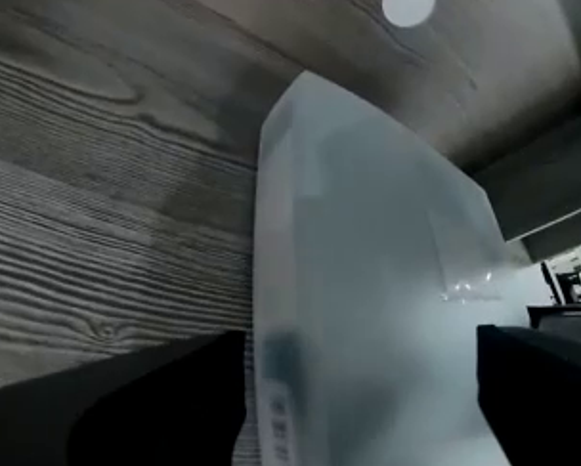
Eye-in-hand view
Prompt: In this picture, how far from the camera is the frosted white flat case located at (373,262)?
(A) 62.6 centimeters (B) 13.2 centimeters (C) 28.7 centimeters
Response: B

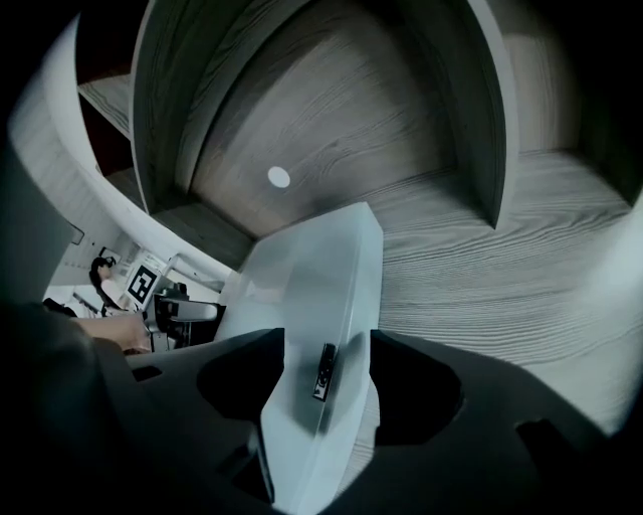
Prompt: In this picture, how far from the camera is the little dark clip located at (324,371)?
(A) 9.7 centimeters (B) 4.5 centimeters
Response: A

